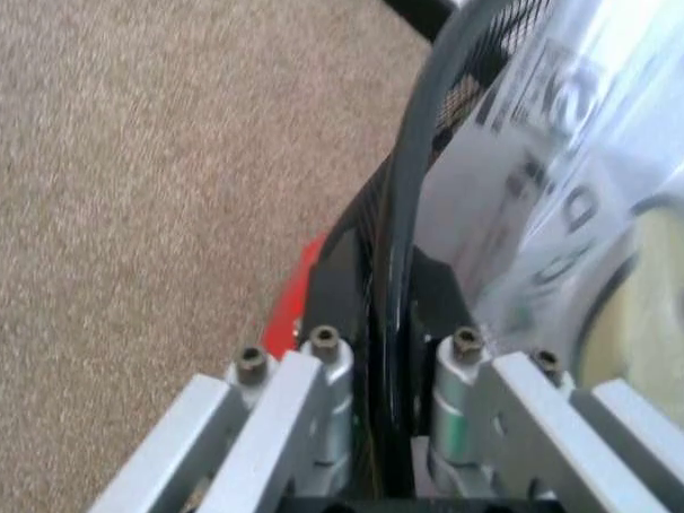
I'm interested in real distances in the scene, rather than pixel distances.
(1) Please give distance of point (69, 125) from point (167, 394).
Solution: 17.9 cm
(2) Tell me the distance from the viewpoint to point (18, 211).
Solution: 26.7 cm
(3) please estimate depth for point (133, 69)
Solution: 31.7 cm
